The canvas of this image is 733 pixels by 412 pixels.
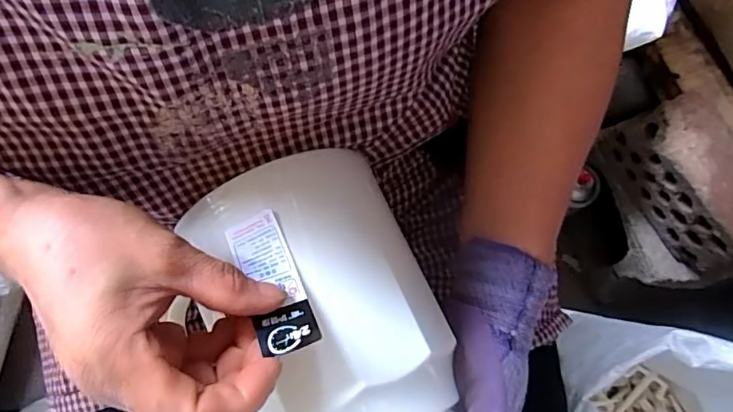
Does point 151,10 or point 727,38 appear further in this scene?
point 727,38

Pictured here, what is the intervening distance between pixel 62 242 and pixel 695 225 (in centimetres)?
60.5

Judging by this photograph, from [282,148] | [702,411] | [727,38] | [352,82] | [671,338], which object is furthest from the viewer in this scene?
[727,38]

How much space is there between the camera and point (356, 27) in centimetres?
21.8

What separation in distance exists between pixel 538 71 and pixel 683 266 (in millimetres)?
446

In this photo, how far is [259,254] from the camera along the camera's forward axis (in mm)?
265

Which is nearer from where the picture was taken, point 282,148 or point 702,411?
point 282,148

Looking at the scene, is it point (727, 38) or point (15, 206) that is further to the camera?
point (727, 38)

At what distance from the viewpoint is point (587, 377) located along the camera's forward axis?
0.437 meters

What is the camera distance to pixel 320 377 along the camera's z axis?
24.8cm

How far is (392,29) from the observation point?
0.227m

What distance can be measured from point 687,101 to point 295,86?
51.7 cm

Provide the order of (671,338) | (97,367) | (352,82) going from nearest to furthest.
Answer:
(97,367) → (352,82) → (671,338)

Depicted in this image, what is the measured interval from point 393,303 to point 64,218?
0.157 m

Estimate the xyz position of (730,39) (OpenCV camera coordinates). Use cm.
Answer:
(38.3, -17.6, 60.1)

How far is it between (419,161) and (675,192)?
0.351 m

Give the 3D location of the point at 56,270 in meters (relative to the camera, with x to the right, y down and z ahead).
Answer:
(-0.120, 0.025, 0.196)

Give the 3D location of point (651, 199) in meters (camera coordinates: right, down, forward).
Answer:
(0.325, -0.007, 0.637)

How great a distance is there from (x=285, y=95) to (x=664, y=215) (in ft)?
1.793

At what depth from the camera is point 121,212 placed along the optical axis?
0.216 m

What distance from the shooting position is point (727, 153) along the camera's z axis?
1.872 feet

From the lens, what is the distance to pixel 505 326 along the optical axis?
0.304 metres

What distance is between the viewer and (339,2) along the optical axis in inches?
8.23
